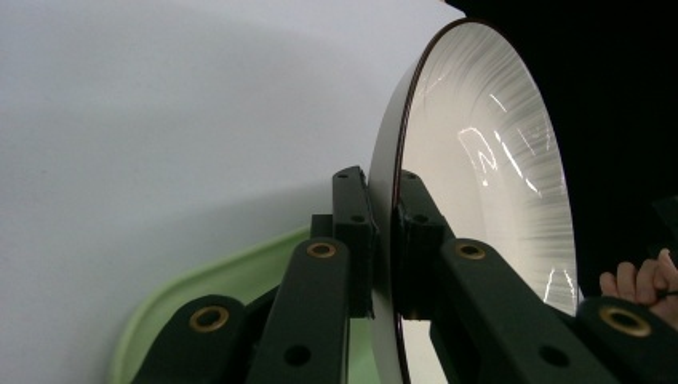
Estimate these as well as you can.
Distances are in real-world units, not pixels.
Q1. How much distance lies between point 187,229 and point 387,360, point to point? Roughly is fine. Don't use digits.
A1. Four inches.

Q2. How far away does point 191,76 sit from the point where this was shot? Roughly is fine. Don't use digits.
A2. Seven inches.

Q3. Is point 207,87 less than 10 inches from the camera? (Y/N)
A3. Y.

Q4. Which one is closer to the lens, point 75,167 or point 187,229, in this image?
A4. Point 75,167.

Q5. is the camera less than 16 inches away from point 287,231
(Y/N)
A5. Y.

